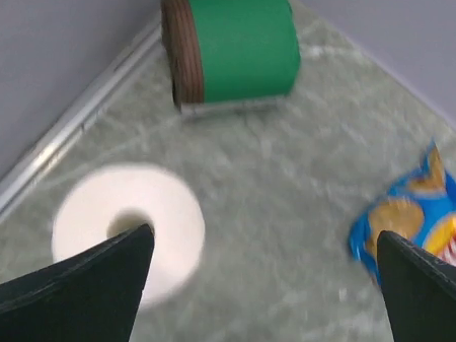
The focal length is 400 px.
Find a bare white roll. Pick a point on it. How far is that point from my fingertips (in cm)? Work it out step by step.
Where the fingertips would meet: pixel (262, 237), depth ≈ 14.9 cm
Bare white roll: pixel (121, 197), depth ≈ 30.4 cm
Forward = object depth − fingertip depth = 30.4 − 14.9 = 15.5 cm
Right of the fingertips ≈ -11.5 cm
Down from the fingertips ≈ -1.2 cm
Straight-line distance = √(forward² + right² + down²) = √(15.5² + (-11.5)² + (-1.2)²) = 19.3 cm
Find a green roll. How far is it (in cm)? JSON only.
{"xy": [231, 40], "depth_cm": 35.3}
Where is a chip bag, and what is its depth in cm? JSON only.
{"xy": [425, 207], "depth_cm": 43.8}
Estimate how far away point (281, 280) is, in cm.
43.0
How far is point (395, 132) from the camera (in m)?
0.506
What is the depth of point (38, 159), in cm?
38.5
